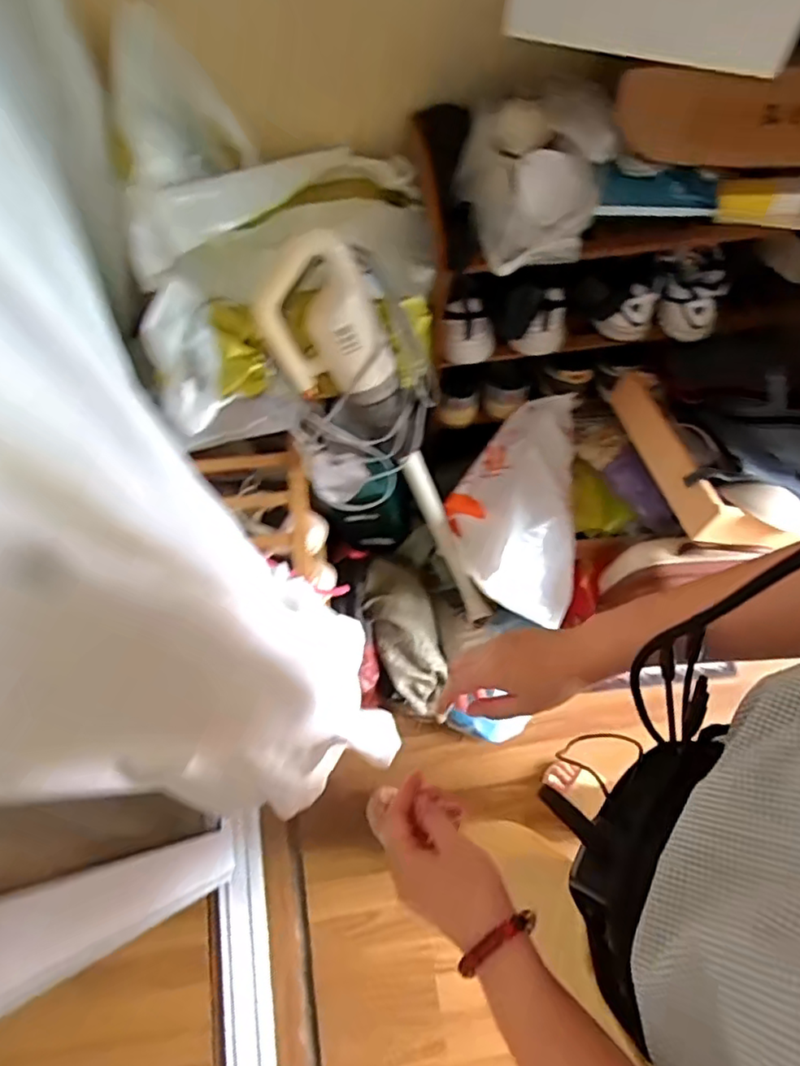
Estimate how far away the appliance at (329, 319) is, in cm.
78.8
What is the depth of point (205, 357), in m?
0.77
